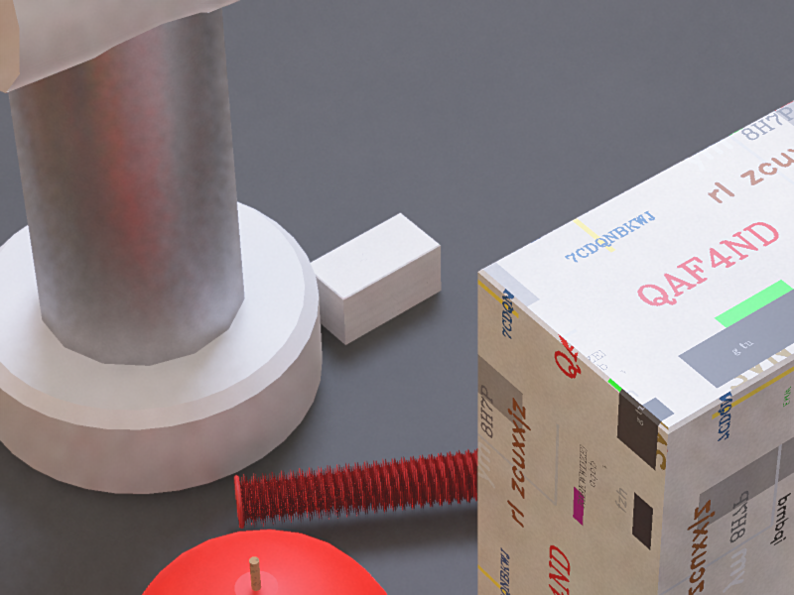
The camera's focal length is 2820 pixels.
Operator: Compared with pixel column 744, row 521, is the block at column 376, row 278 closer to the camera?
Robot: no
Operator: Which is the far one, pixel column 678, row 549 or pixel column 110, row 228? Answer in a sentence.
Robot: Of the pair pixel column 678, row 549 and pixel column 110, row 228, the one farther out is pixel column 110, row 228.
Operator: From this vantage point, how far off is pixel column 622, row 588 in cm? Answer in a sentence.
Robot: The z-distance from the camera to pixel column 622, row 588 is 59.4 cm.
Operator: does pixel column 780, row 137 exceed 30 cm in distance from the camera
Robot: yes
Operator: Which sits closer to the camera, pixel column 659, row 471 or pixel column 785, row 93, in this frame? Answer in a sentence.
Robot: Between pixel column 659, row 471 and pixel column 785, row 93, the one more in the foreground is pixel column 659, row 471.
